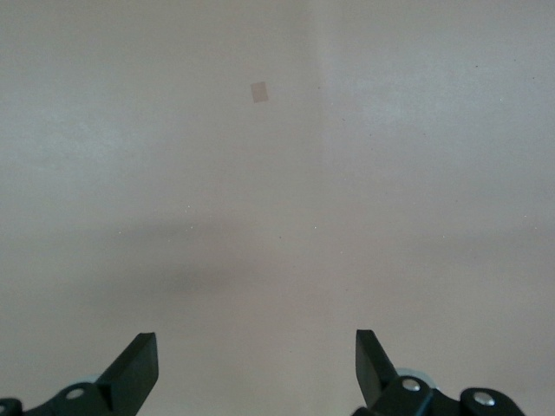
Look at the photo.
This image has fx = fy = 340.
Query: Pixel [83, 387] further away than pixel [72, 205]?
[A] No [B] Yes
Result: A
Query: Checking: how far is pixel [389, 251] from my camera right now?
[A] 5207 mm [B] 581 mm [C] 1206 mm [D] 2506 mm
Result: B
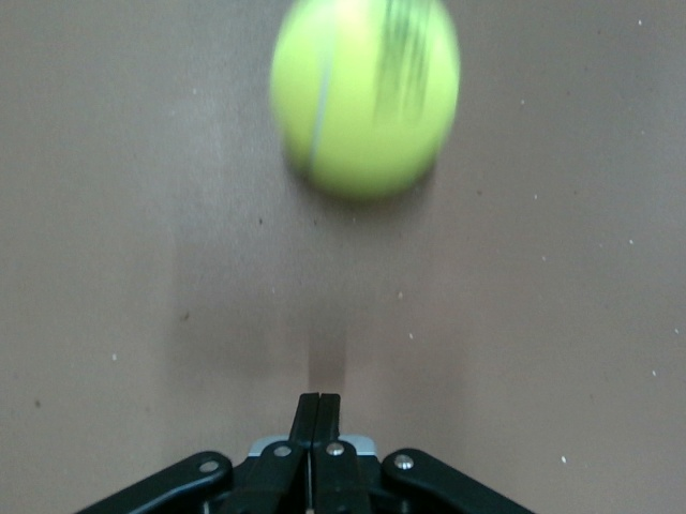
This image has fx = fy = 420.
Query: Pixel [557, 91] further away than pixel [9, 315]?
[A] No [B] Yes
Result: B
Query: Checking: how far is pixel [606, 260] from my camera right now?
[A] 203 mm [B] 341 mm
Result: A
